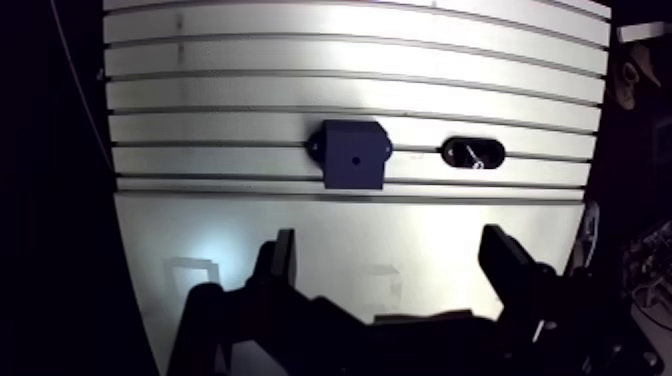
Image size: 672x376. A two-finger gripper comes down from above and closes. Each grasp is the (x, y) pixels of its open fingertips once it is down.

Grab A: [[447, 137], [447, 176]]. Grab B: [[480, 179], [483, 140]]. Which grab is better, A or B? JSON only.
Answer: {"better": "B", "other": "misses"}

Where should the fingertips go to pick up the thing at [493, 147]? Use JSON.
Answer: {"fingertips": [[476, 179], [480, 138]]}

